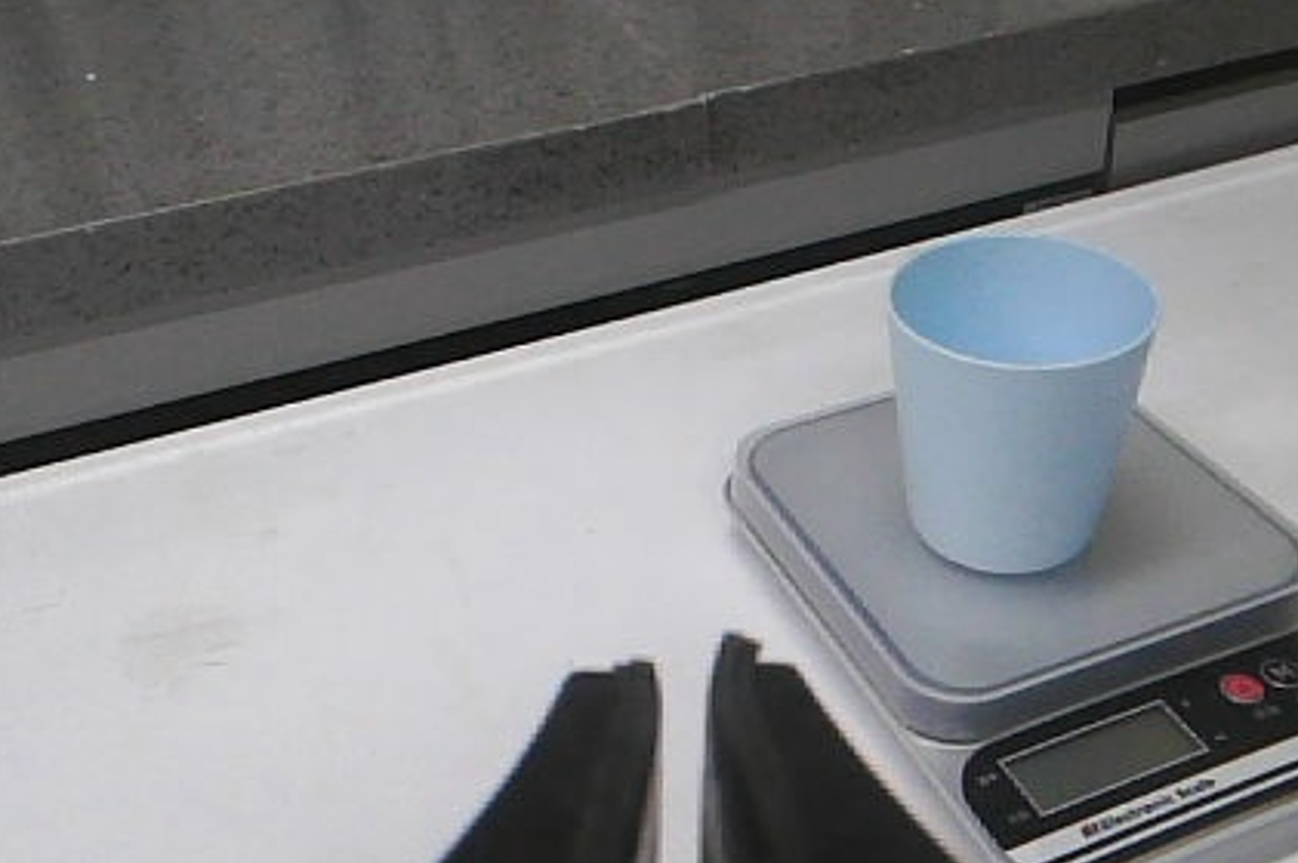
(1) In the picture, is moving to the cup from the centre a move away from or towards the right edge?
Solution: Towards.
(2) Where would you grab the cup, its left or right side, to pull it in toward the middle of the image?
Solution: Left.
